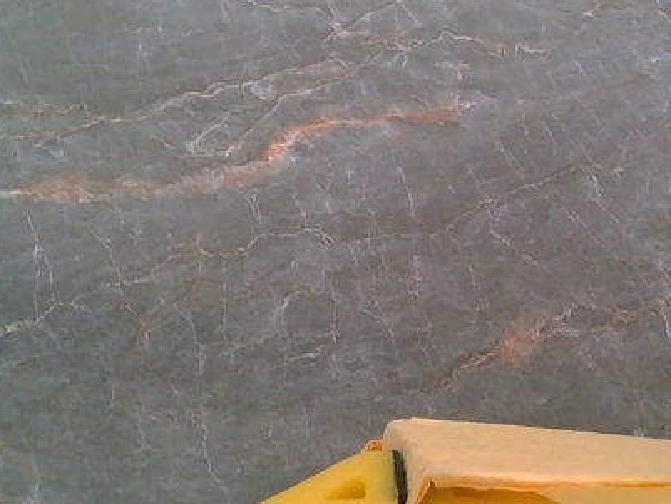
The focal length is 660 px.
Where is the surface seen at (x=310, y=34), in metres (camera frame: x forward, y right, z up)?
(0.279, -0.010, 0.092)

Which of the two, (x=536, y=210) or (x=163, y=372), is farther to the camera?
(x=536, y=210)

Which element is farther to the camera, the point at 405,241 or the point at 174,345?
the point at 405,241

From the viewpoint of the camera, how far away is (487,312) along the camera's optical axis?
23.0 centimetres

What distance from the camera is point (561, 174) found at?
261 mm

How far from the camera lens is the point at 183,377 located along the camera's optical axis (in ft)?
0.690

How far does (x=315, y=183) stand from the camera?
0.810ft

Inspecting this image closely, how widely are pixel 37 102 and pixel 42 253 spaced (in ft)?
0.204

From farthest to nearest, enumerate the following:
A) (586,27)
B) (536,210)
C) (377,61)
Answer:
(586,27), (377,61), (536,210)

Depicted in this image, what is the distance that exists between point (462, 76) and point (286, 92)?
76 millimetres

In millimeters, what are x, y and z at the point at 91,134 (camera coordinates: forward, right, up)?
(246, -88, 42)

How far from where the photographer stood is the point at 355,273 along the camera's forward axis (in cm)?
23.2

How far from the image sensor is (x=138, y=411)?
0.672ft

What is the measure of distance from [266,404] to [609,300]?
0.130 meters

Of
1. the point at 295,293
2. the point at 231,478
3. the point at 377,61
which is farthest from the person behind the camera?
the point at 377,61

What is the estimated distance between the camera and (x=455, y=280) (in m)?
0.235

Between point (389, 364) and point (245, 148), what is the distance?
9.7 centimetres

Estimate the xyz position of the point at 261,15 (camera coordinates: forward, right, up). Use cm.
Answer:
(28.1, -3.1, 10.0)

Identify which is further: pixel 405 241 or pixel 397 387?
pixel 405 241

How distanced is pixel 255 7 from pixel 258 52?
0.025 meters

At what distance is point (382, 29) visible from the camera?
28.5 centimetres

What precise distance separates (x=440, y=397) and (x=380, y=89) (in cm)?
12.8

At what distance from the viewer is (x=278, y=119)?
25.8 cm
